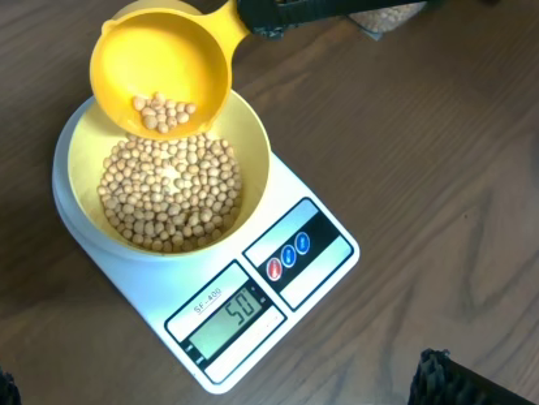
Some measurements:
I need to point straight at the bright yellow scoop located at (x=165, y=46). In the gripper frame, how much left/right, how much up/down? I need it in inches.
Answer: The alignment correction needed for the bright yellow scoop located at (x=165, y=46) in the tool frame is 0.8 inches to the left and 2.6 inches up.
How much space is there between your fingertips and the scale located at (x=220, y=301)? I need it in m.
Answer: approx 0.195 metres
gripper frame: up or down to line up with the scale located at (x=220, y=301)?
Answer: In the gripper's own frame, the vertical direction toward the scale located at (x=220, y=301) is down.
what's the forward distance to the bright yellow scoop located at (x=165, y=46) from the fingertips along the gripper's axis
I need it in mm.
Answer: About 139 millimetres along the axis.
